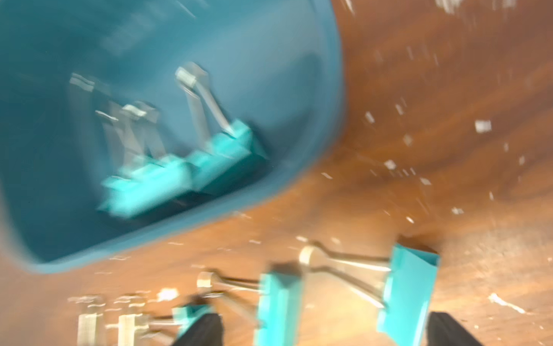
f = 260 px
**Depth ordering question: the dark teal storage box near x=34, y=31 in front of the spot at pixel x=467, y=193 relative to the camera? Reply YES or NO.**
NO

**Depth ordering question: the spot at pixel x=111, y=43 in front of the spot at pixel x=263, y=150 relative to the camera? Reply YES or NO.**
NO

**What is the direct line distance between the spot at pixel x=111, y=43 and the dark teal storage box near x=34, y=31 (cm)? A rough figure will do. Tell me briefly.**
I get 4 cm.

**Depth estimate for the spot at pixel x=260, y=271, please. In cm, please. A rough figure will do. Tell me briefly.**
19 cm.

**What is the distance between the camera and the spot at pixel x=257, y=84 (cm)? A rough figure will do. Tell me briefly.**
I'd say 18 cm.

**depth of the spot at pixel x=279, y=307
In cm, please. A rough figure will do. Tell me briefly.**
Looks like 17 cm.

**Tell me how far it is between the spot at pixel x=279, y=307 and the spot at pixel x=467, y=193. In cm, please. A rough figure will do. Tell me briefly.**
Somewhere around 13 cm.

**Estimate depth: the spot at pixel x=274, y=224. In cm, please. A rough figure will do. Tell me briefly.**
The spot at pixel x=274, y=224 sits about 18 cm away.

